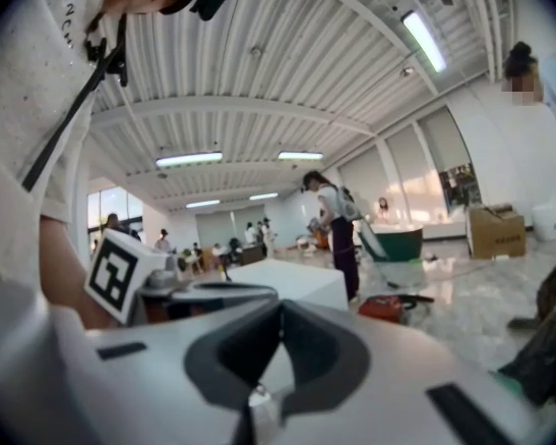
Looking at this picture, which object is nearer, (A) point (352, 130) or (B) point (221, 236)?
(A) point (352, 130)

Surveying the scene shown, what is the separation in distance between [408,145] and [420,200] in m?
1.225

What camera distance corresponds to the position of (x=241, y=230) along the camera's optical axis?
610.5 centimetres

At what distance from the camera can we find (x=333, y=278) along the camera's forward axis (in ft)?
3.001

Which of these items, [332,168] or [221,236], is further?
[221,236]

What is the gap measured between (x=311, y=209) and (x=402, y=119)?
387.4 cm

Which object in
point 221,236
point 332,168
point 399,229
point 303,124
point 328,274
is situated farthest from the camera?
point 221,236

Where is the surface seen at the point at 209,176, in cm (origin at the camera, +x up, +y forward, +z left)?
(128.5, 400.0, 191.0)

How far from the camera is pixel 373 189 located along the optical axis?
11.731 ft

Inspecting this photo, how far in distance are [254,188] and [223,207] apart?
1.446 meters

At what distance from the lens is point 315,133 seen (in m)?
3.068

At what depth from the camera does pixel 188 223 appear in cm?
562.6

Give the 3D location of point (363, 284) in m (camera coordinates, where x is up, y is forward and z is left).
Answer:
(-0.818, 1.768, -1.123)

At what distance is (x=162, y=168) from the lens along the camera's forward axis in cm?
290.3

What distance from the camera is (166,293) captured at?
0.367 feet

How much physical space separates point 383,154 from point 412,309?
11.368ft

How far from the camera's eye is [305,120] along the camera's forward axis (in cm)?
258.9

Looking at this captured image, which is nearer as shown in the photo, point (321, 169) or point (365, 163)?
point (365, 163)

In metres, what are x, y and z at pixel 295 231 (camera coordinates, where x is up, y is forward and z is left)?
(-0.369, 6.133, -0.701)

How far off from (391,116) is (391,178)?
139.2 cm

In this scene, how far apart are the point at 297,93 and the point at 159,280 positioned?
2.713 meters

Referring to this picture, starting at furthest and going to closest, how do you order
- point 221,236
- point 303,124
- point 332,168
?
point 221,236 > point 332,168 > point 303,124

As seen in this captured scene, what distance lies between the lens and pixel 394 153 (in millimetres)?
2830
